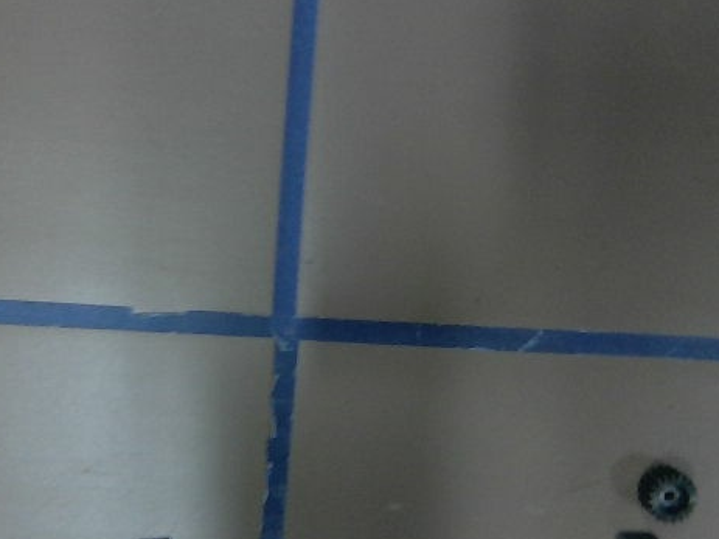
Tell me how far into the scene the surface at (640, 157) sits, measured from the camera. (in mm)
Approximately 304 mm.
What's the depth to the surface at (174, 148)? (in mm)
Approximately 290 mm.
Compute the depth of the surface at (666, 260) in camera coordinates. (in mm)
Approximately 308 mm.
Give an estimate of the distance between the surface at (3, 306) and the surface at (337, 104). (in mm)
Approximately 160 mm.
